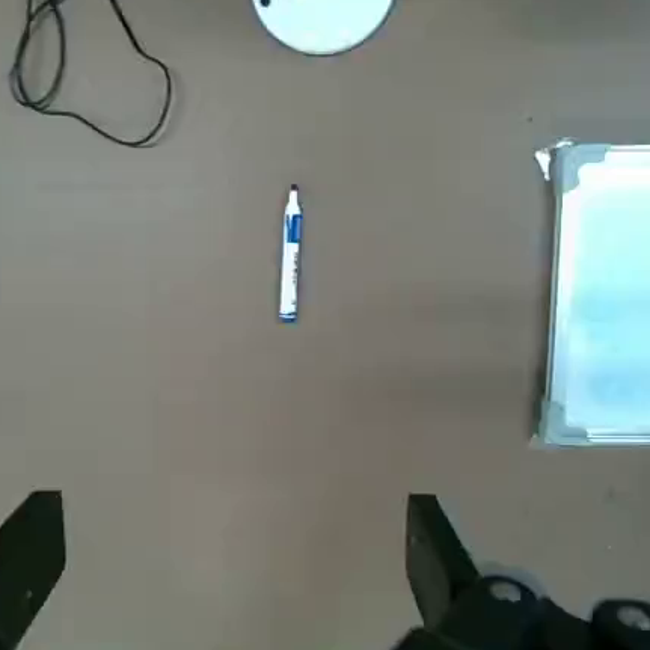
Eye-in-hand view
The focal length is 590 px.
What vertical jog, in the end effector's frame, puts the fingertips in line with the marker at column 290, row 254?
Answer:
Up by 5.4 cm
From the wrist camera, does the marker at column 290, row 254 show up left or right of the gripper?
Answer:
Right
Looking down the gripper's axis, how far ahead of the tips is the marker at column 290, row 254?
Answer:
44.3 cm
